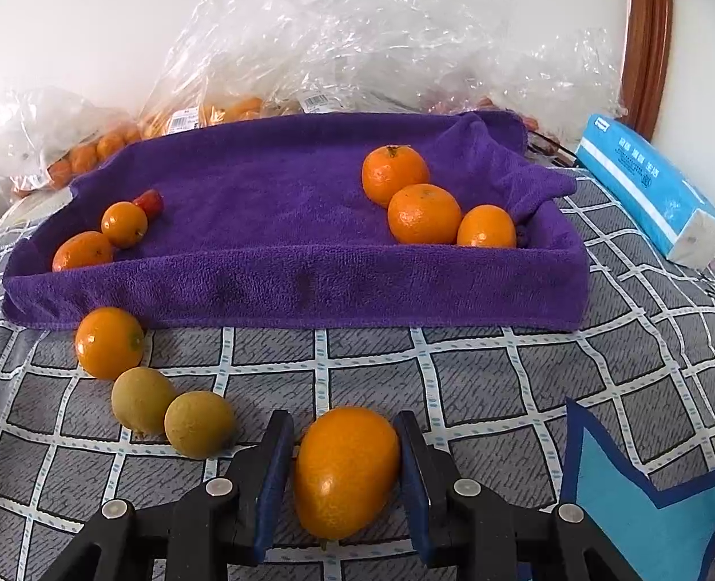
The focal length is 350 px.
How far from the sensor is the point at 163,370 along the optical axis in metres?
0.138

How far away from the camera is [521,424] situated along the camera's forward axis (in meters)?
0.119

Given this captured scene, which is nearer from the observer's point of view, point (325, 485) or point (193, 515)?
point (193, 515)

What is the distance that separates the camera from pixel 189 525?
2.18 inches

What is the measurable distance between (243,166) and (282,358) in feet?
0.659

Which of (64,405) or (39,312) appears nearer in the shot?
(64,405)

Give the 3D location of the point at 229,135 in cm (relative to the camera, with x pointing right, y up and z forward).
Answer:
(-11.2, 14.3, 28.1)

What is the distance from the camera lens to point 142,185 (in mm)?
261

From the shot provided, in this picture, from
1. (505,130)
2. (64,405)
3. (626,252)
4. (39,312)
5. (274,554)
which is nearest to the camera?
(274,554)

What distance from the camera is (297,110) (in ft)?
1.064

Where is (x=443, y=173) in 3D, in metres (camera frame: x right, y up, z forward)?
(0.068, 0.093, 0.262)

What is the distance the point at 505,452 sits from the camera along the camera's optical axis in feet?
0.363

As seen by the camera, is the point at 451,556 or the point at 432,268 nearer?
the point at 451,556

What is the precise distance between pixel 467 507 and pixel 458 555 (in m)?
0.012

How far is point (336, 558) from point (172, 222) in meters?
0.222

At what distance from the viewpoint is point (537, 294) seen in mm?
143

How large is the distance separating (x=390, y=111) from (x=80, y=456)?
374 mm

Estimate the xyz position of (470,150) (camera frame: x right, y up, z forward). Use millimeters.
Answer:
(92, 116, 263)

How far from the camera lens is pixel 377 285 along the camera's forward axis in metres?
0.141

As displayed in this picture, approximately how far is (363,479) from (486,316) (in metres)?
0.092

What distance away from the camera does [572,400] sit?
0.406 ft

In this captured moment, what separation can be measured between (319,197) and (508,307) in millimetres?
140

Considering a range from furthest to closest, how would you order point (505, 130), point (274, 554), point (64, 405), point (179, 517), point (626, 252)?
point (505, 130), point (626, 252), point (64, 405), point (274, 554), point (179, 517)
